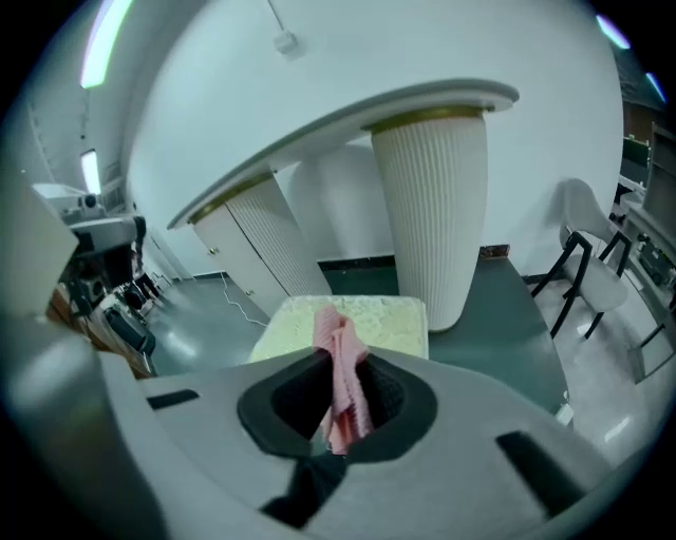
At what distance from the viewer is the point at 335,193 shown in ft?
2.673

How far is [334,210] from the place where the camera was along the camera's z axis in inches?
34.72

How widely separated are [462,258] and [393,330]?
0.289 m

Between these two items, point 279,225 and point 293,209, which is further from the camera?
point 293,209

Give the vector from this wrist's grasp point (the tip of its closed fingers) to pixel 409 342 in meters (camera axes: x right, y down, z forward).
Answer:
(0.123, 0.075, 0.132)

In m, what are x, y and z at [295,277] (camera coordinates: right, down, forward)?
(-0.197, 0.053, 0.685)

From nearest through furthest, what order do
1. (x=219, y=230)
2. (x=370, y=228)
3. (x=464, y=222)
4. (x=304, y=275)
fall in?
1. (x=464, y=222)
2. (x=219, y=230)
3. (x=304, y=275)
4. (x=370, y=228)

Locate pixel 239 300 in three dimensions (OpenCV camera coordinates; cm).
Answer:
(-96.3, 32.7, 135.6)

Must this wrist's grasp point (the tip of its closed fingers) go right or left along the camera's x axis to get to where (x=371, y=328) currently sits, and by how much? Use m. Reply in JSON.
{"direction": "right", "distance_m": 0.064}

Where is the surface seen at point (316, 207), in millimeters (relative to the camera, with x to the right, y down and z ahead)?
(-138, -347, 898)

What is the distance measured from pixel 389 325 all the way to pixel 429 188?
0.285m

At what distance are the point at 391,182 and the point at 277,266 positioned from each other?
1.646 feet

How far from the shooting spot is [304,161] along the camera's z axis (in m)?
0.738

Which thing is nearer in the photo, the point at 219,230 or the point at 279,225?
the point at 219,230

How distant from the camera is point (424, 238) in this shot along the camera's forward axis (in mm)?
371

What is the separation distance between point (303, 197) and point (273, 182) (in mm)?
324

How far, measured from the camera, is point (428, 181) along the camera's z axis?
0.277 meters

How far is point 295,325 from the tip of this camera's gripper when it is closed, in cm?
25.7

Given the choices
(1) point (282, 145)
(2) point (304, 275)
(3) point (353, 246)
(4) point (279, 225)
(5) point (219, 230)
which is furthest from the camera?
(3) point (353, 246)

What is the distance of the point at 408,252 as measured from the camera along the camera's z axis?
1.447 feet

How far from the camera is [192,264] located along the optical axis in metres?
1.970

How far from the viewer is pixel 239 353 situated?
0.914 metres

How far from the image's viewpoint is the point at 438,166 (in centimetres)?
24.6

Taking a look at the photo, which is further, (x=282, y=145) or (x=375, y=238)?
(x=375, y=238)

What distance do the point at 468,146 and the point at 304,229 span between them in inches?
37.25

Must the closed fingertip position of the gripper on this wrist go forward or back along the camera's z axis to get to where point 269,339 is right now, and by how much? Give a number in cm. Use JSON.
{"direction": "forward", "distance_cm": 21.8}
